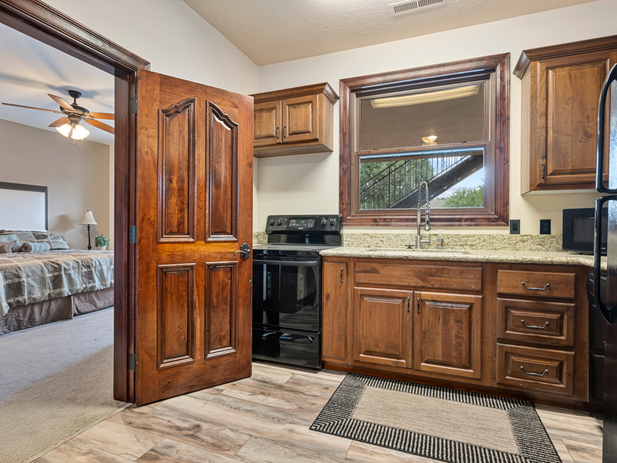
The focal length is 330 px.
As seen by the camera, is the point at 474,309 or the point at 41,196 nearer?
the point at 474,309

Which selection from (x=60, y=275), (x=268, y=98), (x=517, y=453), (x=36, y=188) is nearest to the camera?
(x=517, y=453)

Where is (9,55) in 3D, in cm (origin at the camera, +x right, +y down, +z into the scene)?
(-318, -187, 356)

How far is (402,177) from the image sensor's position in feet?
10.1

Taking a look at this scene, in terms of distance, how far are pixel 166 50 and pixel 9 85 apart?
349 centimetres

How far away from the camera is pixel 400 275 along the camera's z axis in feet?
7.64

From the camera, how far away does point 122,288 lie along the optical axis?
6.69 ft

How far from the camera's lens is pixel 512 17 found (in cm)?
265

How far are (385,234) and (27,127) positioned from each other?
654 centimetres

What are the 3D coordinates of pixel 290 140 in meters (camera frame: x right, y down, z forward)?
(-0.16, -0.81, 2.97)

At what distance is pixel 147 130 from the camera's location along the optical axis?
79.7 inches

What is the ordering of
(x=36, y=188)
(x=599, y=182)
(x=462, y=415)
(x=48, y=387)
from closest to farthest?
(x=599, y=182) < (x=462, y=415) < (x=48, y=387) < (x=36, y=188)

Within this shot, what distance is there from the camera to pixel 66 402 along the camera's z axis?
6.85 feet

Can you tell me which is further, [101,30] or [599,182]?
[101,30]

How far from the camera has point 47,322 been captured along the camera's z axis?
391 cm

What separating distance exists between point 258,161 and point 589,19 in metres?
2.93

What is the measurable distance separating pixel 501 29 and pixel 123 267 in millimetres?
3316

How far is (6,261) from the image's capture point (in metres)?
3.63

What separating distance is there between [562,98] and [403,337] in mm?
1915

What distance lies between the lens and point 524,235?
2.60m

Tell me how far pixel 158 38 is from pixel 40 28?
0.80 m

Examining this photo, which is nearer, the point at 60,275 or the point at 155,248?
the point at 155,248

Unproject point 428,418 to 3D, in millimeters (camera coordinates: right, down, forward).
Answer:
(688, 1070, 1917)
